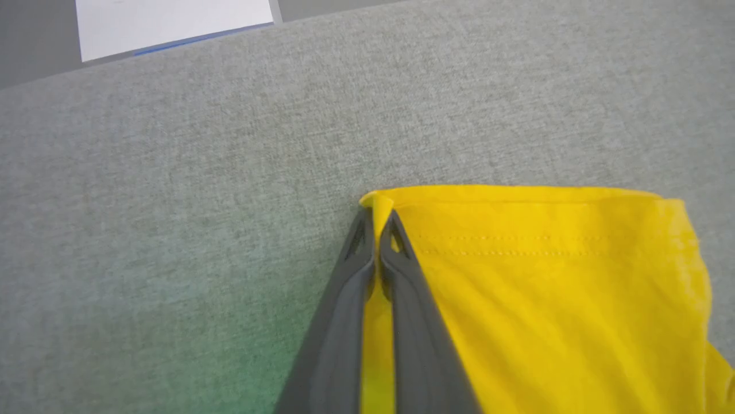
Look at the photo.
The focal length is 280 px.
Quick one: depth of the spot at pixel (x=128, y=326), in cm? 9.3 centimeters
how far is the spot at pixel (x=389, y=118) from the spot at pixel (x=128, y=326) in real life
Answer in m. 0.120 meters
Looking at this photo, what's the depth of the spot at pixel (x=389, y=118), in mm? 111 millimeters
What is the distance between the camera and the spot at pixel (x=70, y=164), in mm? 102 millimeters
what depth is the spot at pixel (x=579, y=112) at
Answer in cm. 11.5 centimeters
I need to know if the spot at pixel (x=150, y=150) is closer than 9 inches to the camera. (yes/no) yes
